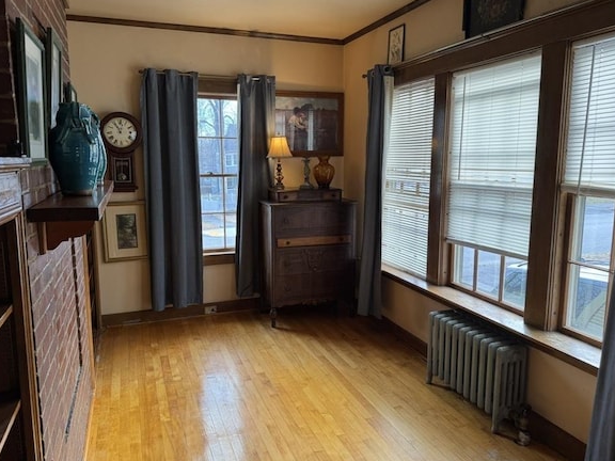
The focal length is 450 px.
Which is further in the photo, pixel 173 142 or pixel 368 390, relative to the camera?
pixel 173 142

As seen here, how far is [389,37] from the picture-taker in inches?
144

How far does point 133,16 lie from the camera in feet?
11.9

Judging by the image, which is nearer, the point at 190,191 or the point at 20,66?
the point at 20,66

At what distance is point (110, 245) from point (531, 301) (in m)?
3.27

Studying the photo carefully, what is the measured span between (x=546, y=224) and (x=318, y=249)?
6.58ft

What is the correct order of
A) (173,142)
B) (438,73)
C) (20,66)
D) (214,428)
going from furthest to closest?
(173,142) → (438,73) → (214,428) → (20,66)

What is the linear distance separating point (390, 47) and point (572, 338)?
251 cm

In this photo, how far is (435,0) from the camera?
3110mm

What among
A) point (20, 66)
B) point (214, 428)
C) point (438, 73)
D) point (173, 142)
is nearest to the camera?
point (20, 66)

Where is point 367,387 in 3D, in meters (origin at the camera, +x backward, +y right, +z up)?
(-3.00, 0.40, -1.04)

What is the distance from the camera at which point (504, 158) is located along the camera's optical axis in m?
2.70

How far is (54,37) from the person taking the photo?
1.98 m

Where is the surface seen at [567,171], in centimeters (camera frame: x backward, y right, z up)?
(-230, 131, 30)

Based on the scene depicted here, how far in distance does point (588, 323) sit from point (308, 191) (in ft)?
7.78

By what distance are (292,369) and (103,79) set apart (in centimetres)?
280

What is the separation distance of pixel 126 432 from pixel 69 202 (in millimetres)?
1553

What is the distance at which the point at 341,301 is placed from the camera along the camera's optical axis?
447cm

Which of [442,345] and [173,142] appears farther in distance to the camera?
[173,142]

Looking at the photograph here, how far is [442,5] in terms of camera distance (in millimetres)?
3048

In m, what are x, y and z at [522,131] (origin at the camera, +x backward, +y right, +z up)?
(-2.56, 1.21, 0.56)

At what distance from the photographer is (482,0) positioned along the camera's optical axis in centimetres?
271

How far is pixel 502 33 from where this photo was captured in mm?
2577
